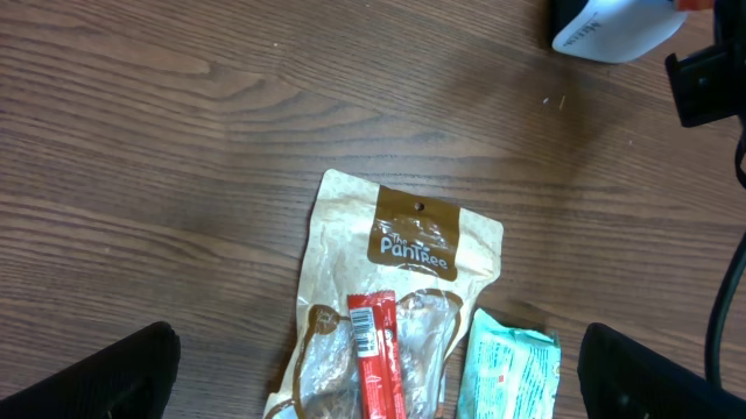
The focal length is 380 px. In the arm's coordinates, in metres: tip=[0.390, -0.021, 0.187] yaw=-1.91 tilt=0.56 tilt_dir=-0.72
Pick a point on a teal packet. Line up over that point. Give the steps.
Teal packet: pixel (514, 355)
Spot straight below the gripper: (315, 273)
Error right in the image ≈ 0.028 m
Error up in the image ≈ 0.000 m
Image right, in the arm's axes = (cos(yaw), sin(yaw)) = (cos(-1.91), sin(-1.91)) = (-0.333, -0.943)
Image up, in the arm's axes = (-sin(yaw), cos(yaw)) = (0.943, -0.333)
Move = error right × image right + error up × image up = 0.028 × (-0.333, -0.943) + 0.000 × (0.943, -0.333) = (-0.009, -0.026) m
Goal = tip + move = (0.390, -0.021) + (-0.009, -0.026) = (0.381, -0.047) m
Distance to move = √((-0.009)² + (-0.026)²) = 0.028 m
Lined up to begin with (within 0.02 m)? 0.028 ≥ 0.02, so no
